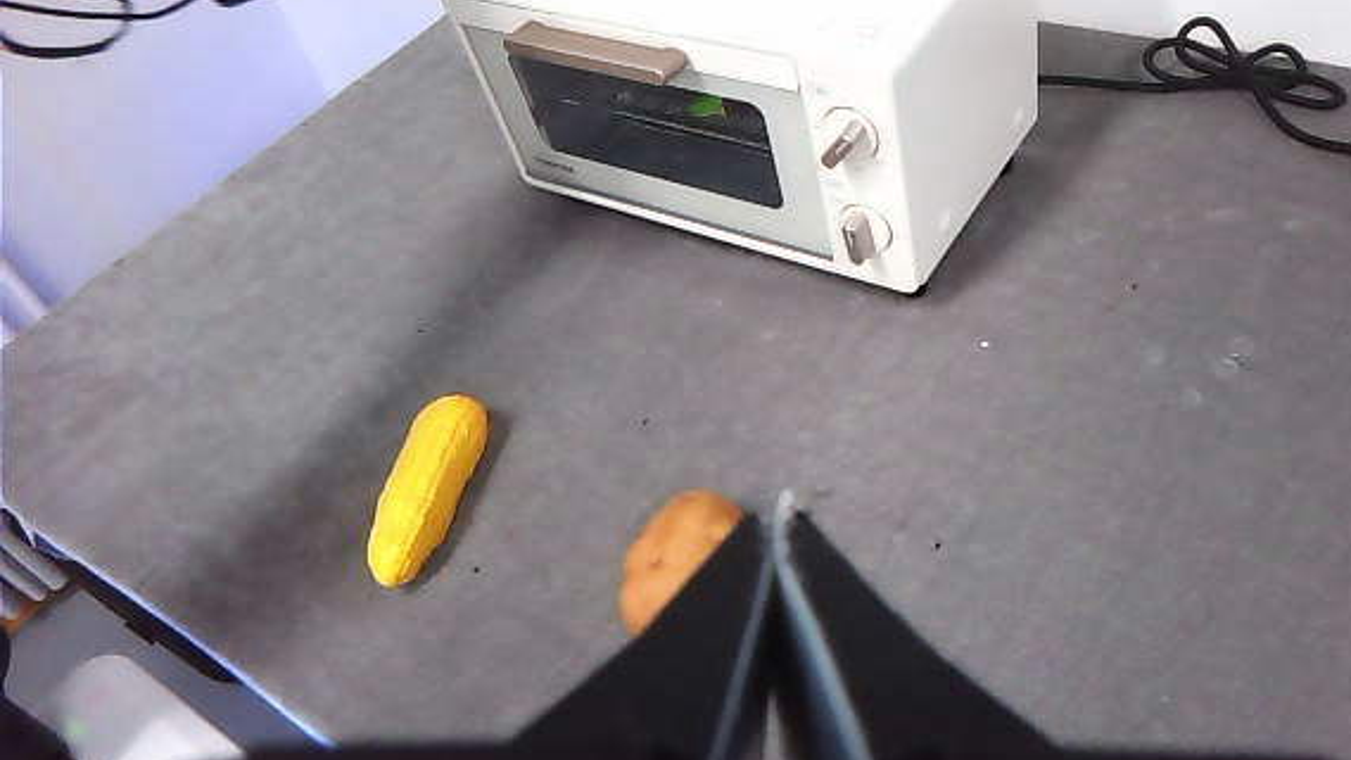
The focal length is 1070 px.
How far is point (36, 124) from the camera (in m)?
1.416
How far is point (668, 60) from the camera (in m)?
0.664
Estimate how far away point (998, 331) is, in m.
0.710
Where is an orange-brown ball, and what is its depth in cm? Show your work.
Position in the image: (680, 549)
Edge pixels: (617, 611), (719, 492)
Size in the image = √((719 - 617)² + (611 - 492)²) = 157 px
Physical size ≈ 8.5 cm
Distance = focal length · physical size / size in the image = 1070 · 8.5 / 157 = 57.9 cm
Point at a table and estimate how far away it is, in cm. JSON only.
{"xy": [1188, 407], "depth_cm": 64.3}
